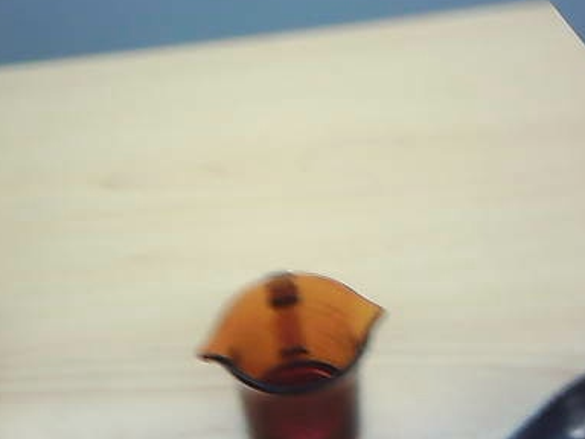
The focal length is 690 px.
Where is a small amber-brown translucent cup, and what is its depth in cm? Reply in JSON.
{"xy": [293, 336], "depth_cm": 29.7}
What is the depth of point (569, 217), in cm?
37.7
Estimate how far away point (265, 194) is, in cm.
42.5
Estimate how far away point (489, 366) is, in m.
0.309
